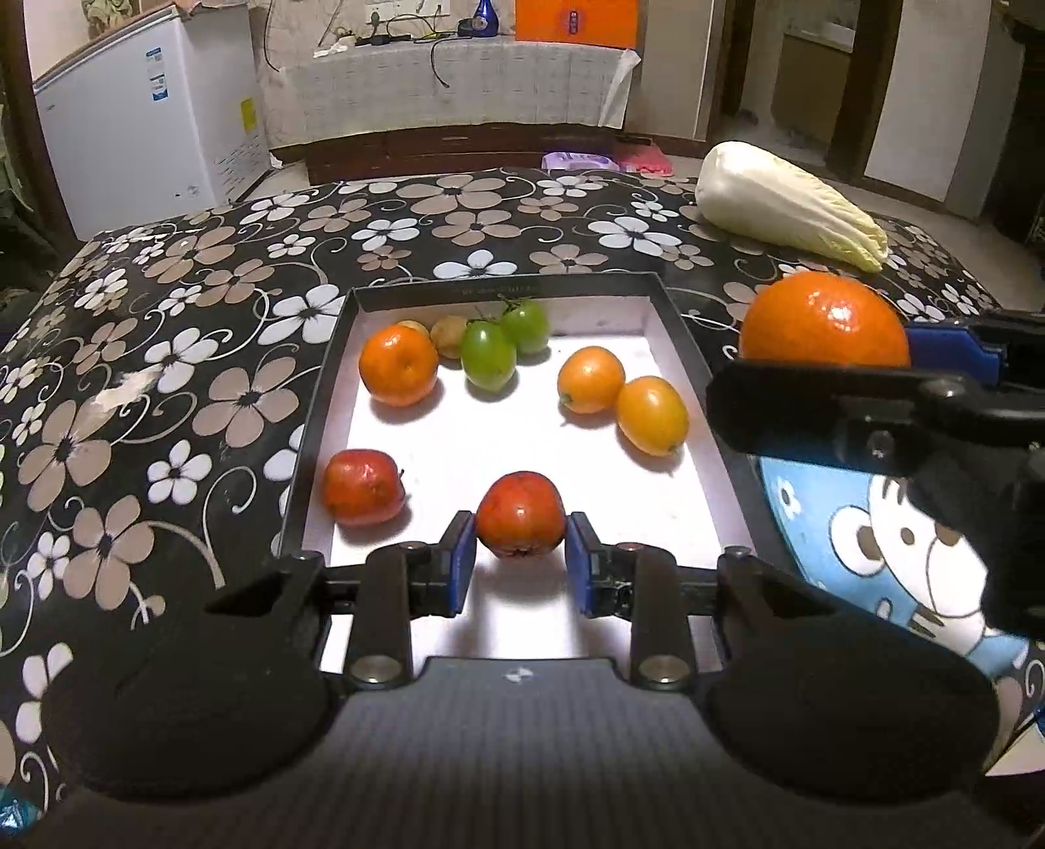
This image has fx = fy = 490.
A gripper closing on the red fruit @ (520,524) needs an opening of about 0.028 m.
Between the red fruit @ (520,524) and the white tray @ (680,340), the distance is 0.140 m.
Measured from the camera, the farther of the red fruit @ (520,524) and the white tray @ (680,340) is the white tray.
